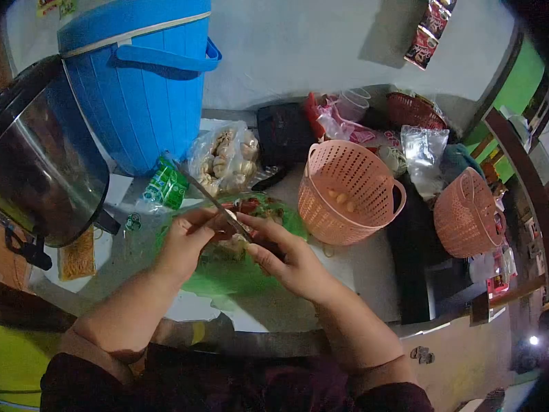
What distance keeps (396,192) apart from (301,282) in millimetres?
250

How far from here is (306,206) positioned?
0.36 metres

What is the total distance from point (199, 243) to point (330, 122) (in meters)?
0.36

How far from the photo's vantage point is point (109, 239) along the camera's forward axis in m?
0.32

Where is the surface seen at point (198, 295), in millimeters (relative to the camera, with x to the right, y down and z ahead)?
(-123, 147, 309)

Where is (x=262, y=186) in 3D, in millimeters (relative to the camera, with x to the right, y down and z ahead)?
(-25, -40, 437)

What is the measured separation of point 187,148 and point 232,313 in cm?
32.5

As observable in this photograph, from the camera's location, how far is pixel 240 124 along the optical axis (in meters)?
0.43

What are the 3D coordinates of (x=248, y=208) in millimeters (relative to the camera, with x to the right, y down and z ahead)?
(-47, 4, 387)

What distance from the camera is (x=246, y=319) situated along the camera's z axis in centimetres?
30.2

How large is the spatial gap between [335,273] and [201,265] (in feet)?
0.82

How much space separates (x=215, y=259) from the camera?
13.26 inches

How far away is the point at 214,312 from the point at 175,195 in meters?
0.23

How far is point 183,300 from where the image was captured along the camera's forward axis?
0.30 meters

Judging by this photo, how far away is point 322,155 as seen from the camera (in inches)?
15.67

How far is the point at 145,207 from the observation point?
0.35m

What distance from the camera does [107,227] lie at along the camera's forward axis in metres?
0.32
